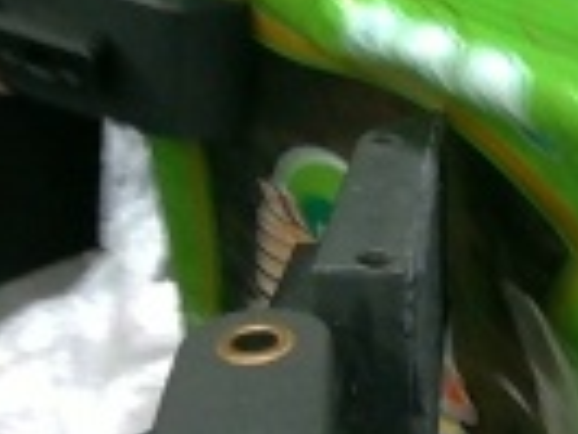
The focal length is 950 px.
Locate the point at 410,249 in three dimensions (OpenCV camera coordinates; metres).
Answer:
(0.010, 0.003, 0.076)

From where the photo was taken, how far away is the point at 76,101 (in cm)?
15.1

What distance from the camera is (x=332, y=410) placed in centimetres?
6.4

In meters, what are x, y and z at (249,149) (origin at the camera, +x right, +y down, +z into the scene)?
(-0.005, -0.011, 0.153)

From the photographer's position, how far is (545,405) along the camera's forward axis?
0.386 ft

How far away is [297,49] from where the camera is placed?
13.5 centimetres

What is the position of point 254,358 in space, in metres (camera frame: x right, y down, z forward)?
(-0.002, 0.010, 0.070)

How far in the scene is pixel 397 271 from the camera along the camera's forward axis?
0.07m

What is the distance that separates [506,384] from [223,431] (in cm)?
6.8

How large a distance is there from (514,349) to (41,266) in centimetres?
147.1

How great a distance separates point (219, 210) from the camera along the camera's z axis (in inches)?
6.50

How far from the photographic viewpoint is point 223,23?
13.5 cm

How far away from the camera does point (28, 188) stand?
1.46 meters

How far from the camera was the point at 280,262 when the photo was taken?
0.510 ft
